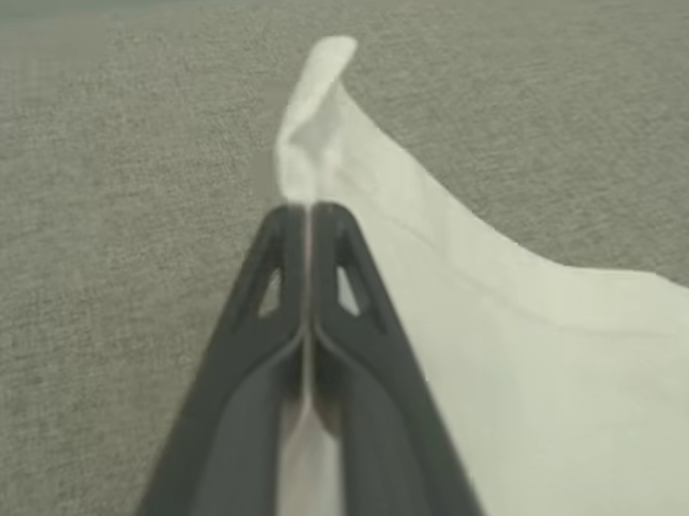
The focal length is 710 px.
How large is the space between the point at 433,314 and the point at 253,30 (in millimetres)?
138

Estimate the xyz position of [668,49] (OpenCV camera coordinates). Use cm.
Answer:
(11.9, -7.7, 25.8)

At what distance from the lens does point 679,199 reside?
20.2 cm

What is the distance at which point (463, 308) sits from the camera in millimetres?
166

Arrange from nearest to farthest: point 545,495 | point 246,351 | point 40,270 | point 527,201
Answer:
point 246,351 → point 545,495 → point 40,270 → point 527,201

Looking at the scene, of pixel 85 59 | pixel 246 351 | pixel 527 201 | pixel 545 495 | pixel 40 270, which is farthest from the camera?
pixel 85 59

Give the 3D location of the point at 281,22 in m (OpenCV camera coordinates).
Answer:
(-0.022, -0.089, 0.254)

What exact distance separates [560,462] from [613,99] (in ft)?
0.43

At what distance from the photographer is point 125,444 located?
5.56 inches

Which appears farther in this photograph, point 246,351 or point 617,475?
point 617,475

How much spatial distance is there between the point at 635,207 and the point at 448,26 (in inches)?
4.17

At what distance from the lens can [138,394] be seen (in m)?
0.15

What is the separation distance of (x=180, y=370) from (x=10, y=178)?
0.08m

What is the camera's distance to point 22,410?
5.63 inches

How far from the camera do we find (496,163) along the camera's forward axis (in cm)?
20.4

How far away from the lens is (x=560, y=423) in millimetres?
153

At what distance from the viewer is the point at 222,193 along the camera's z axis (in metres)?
0.19

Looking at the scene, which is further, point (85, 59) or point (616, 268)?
point (85, 59)

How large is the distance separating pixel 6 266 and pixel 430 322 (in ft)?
0.33

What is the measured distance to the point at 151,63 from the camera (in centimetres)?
22.7

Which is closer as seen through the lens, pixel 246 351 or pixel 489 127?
pixel 246 351

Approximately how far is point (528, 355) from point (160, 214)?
9.6 centimetres

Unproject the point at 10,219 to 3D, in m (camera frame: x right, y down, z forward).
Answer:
(-0.085, -0.010, 0.174)
